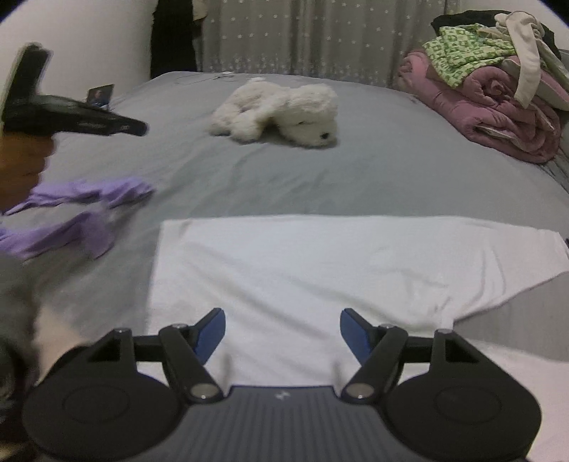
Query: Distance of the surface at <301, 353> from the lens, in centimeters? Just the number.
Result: 19
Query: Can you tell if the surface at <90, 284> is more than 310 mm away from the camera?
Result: no
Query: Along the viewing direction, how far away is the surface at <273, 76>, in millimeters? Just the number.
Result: 1116
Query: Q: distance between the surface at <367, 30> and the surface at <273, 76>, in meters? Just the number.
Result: 1.20
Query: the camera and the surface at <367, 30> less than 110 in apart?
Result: yes
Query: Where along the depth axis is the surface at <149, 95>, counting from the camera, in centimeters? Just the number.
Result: 88
